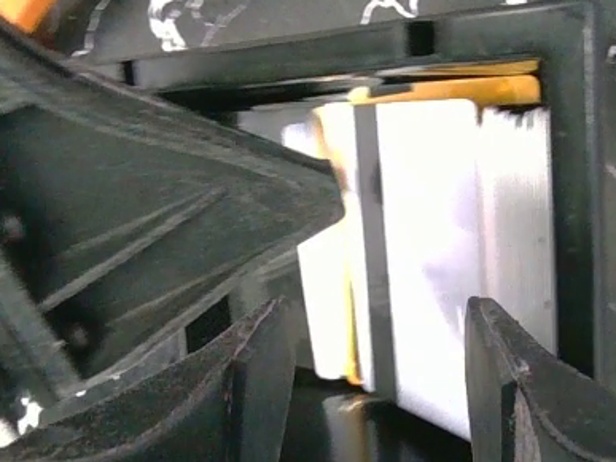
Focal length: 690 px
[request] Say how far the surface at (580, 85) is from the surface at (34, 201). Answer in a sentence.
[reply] The surface at (34, 201) lies at a distance from the surface at (580, 85) of about 11 centimetres.
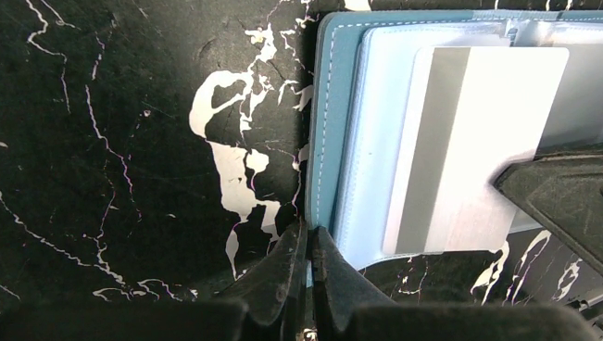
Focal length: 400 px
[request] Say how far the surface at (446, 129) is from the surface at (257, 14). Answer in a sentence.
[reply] The surface at (257, 14) lies at a distance from the surface at (446, 129) of about 7 centimetres.
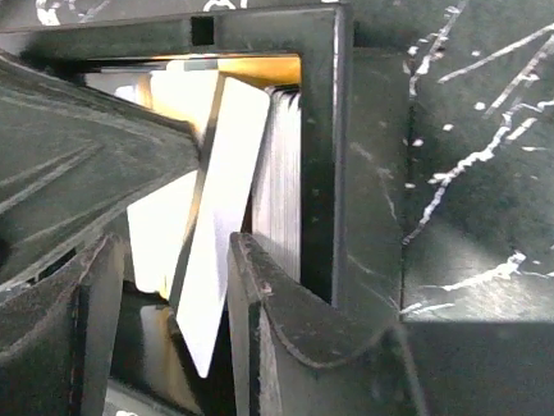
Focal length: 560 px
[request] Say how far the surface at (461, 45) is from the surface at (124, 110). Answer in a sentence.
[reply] The surface at (124, 110) lies at a distance from the surface at (461, 45) of about 11 centimetres.
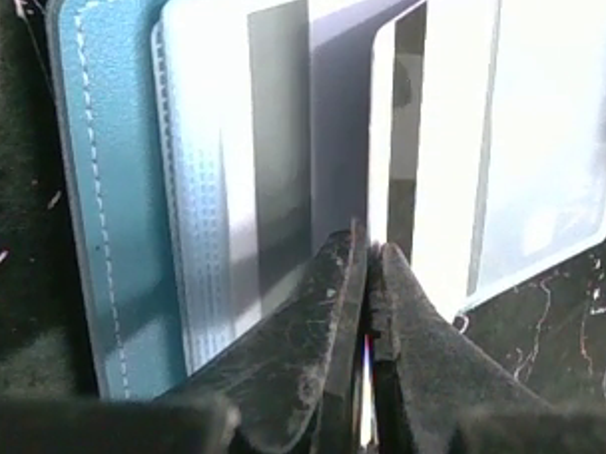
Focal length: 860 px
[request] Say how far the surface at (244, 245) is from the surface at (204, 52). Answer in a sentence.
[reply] The surface at (204, 52) lies at a distance from the surface at (244, 245) of about 4 centimetres.
